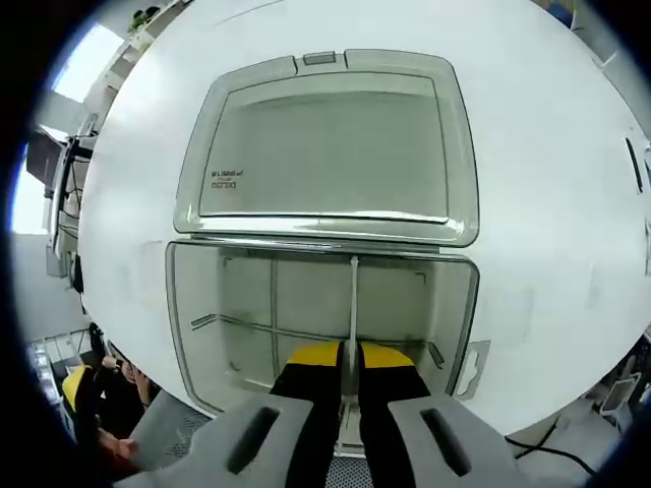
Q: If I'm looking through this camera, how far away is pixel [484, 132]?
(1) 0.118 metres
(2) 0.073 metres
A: (1) 0.118 metres
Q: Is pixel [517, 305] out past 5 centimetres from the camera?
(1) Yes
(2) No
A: (1) Yes
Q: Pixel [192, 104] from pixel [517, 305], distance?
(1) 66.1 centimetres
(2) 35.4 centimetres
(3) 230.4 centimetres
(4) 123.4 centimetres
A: (2) 35.4 centimetres
